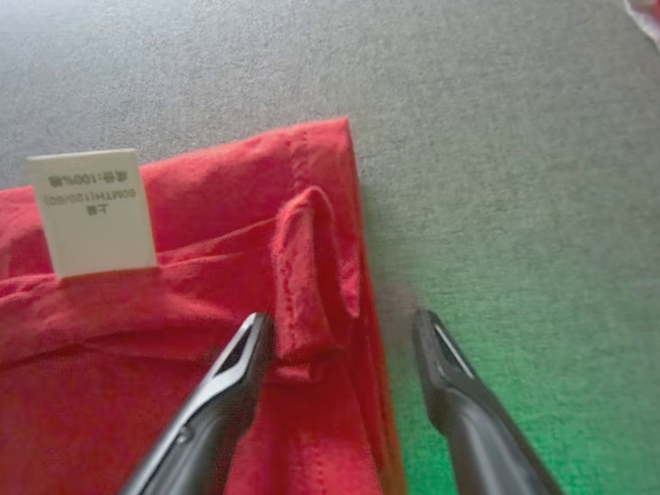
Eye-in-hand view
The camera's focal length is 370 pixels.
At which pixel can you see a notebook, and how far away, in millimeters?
I can't answer that: there isn't a notebook in the photo.
Let's figure out how wide the white care label is. I need it in millimeters. Tell me briefly.
28 millimetres or so.
Locate any red hem with one point.
<311, 275>
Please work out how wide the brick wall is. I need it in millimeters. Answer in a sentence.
I can't tell, because I don't see any brick wall.
